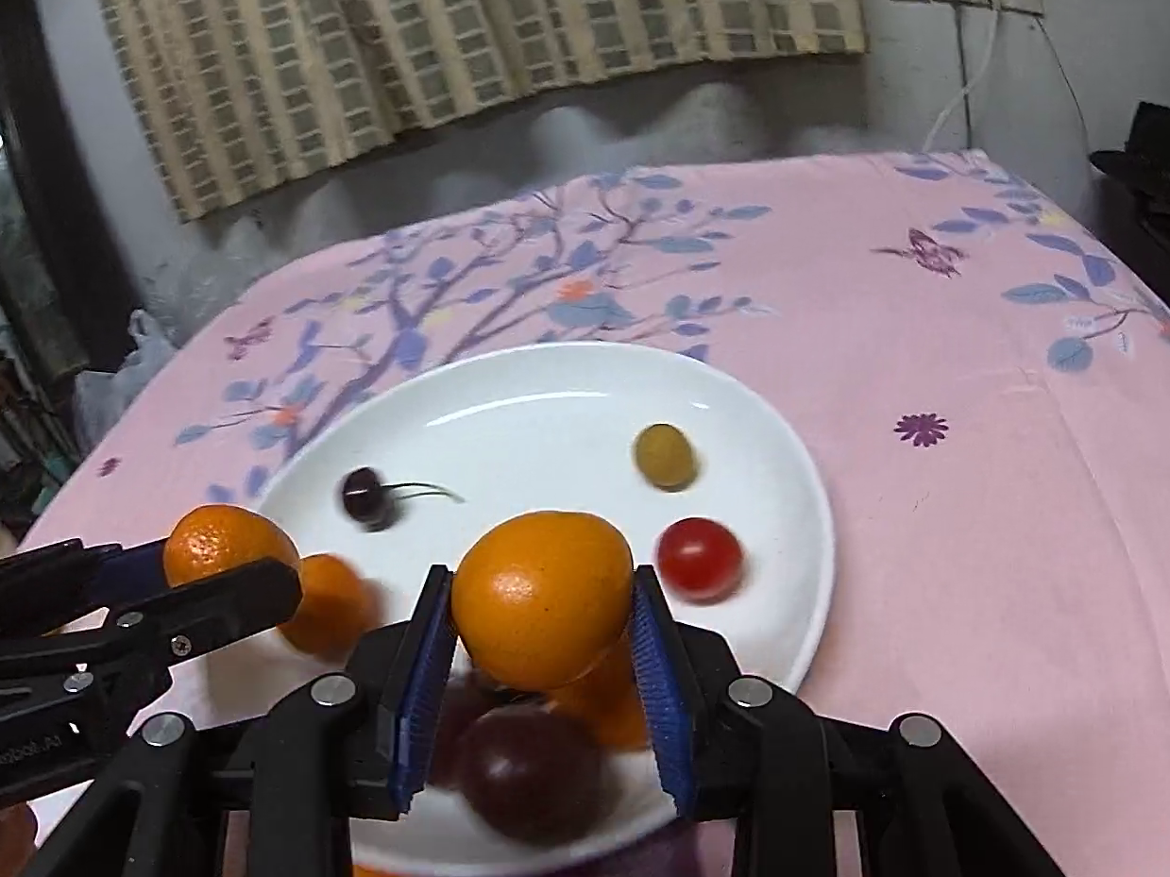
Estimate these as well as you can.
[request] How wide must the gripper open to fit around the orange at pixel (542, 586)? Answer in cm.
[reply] 3.5 cm
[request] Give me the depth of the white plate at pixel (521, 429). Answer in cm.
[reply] 29.6 cm
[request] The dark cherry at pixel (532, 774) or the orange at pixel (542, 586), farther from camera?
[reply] the dark cherry
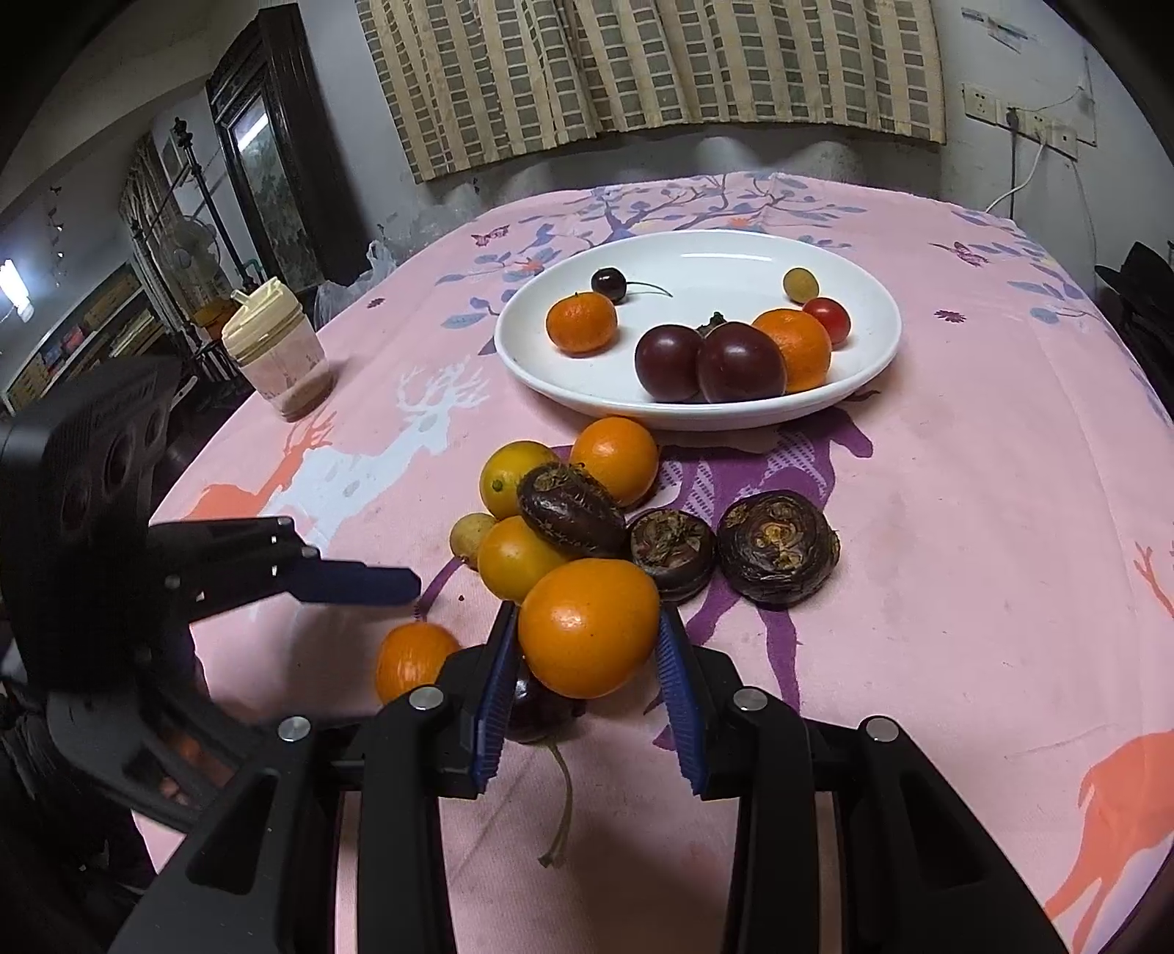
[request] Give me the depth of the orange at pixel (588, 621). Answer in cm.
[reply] 10.2 cm
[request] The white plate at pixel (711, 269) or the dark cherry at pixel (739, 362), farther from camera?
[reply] the white plate
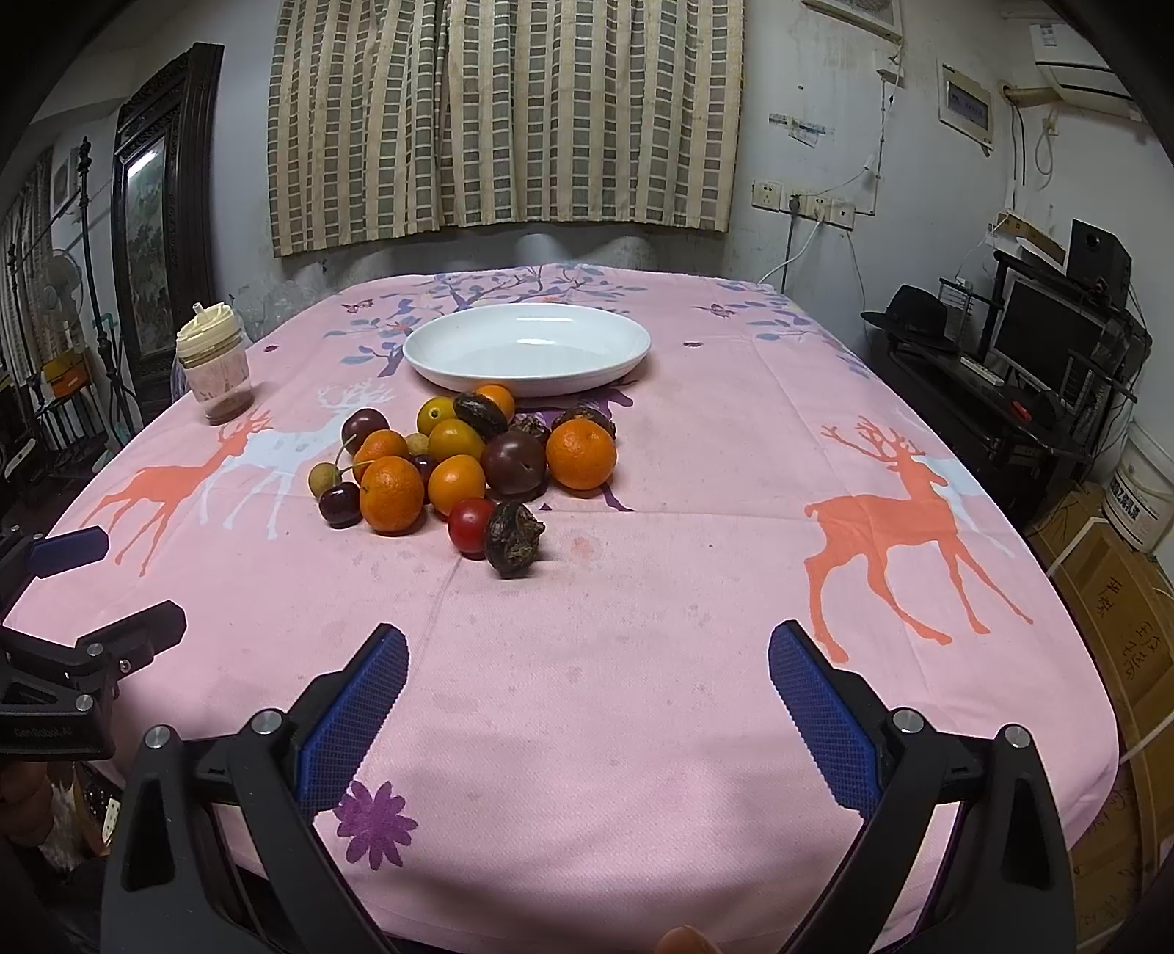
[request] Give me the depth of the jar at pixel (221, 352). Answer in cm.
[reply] 34.2 cm
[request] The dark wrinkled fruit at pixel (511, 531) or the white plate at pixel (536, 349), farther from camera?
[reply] the white plate
